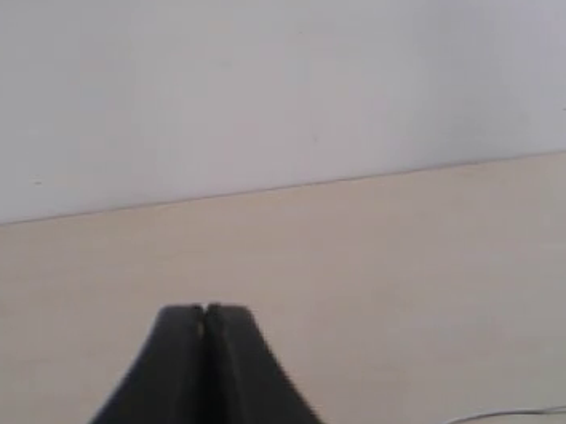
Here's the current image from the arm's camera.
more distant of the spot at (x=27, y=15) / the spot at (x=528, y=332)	the spot at (x=27, y=15)
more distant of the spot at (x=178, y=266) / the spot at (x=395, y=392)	the spot at (x=178, y=266)
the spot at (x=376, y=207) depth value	686 mm
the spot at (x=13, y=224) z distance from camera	683 mm
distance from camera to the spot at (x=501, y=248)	612 mm
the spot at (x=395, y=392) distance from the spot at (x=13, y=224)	381 mm
